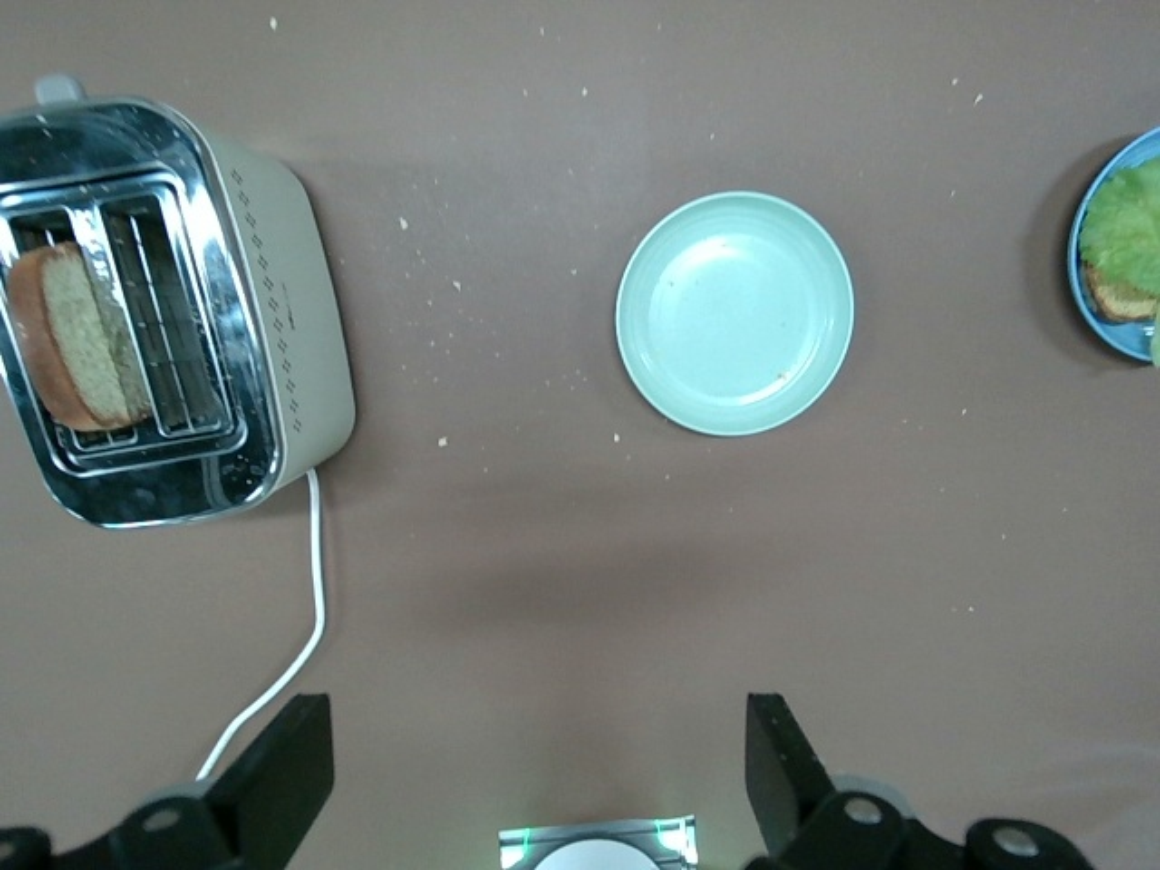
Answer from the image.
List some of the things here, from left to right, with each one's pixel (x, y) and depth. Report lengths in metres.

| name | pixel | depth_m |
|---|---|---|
| bread slice | [73, 339] | 0.376 |
| white and chrome toaster | [211, 251] | 0.402 |
| blue plate | [734, 314] | 0.592 |
| bread slice | [1113, 301] | 0.589 |
| green lettuce leaf | [1121, 229] | 0.571 |

